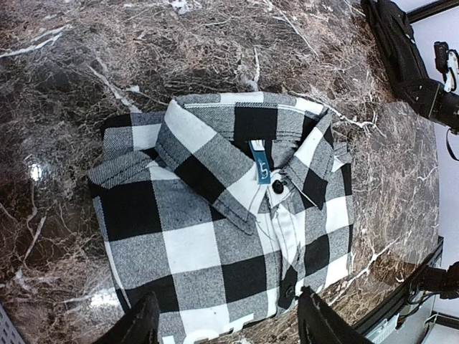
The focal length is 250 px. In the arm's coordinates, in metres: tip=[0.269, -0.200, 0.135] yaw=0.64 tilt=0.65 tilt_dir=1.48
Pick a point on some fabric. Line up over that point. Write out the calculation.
Fabric: at (225, 249)
Going straight down, the gripper lands at: (176, 255)
Offset right in the picture ≈ 0.038 m
Offset up in the picture ≈ 0.002 m
Picture right, in the arm's axes = (cos(yaw), sin(yaw)) = (cos(0.64), sin(0.64)) = (0.802, 0.597)
Picture up, in the arm's axes = (-sin(yaw), cos(yaw)) = (-0.597, 0.802)
Move = offset right × picture right + offset up × picture up = 0.038 × (0.802, 0.597) + 0.002 × (-0.597, 0.802) = (0.029, 0.024) m
New position = tip + move = (0.269, -0.200) + (0.029, 0.024) = (0.298, -0.176) m
Length of the move = √(0.029² + 0.024²) = 0.038 m
Already lined up (within 0.02 m)? 0.038 ≥ 0.02, so no
